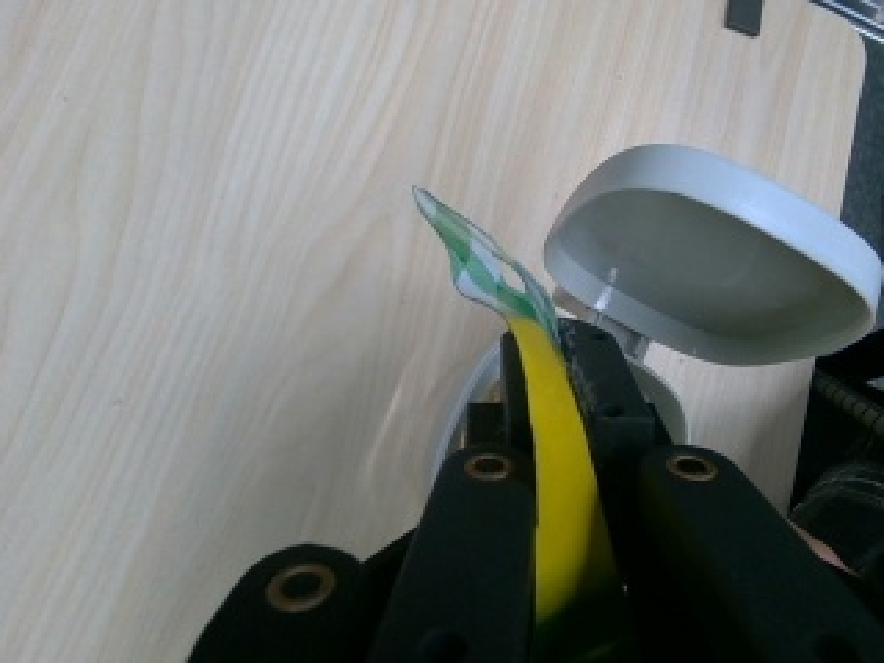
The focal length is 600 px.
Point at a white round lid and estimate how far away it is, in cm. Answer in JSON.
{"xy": [689, 247], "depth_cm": 15.0}
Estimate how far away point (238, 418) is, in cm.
26.3
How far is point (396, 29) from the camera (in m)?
0.30
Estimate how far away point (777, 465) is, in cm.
31.2
